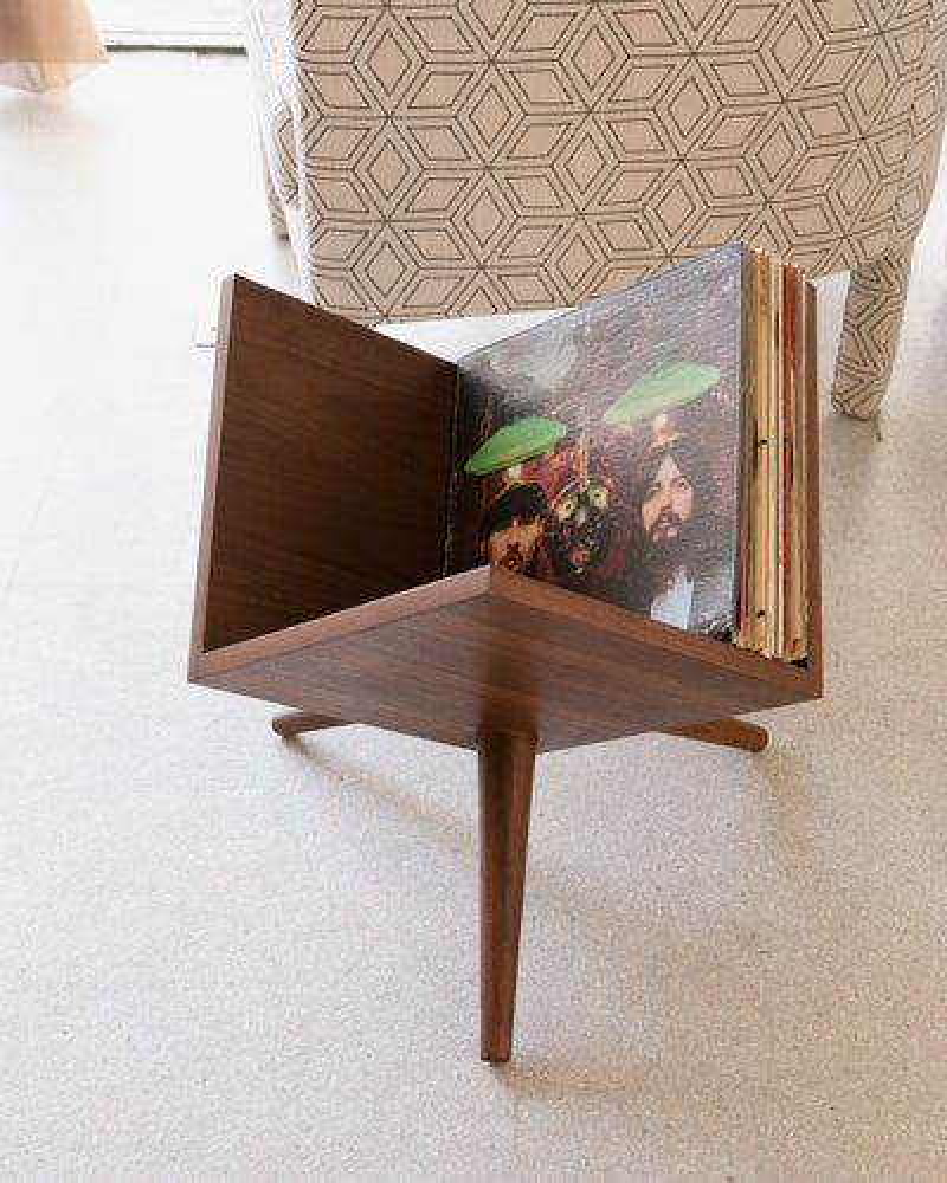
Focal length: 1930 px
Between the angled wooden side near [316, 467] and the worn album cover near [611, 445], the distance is 0.3 m.
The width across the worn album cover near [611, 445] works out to 0.3 m.
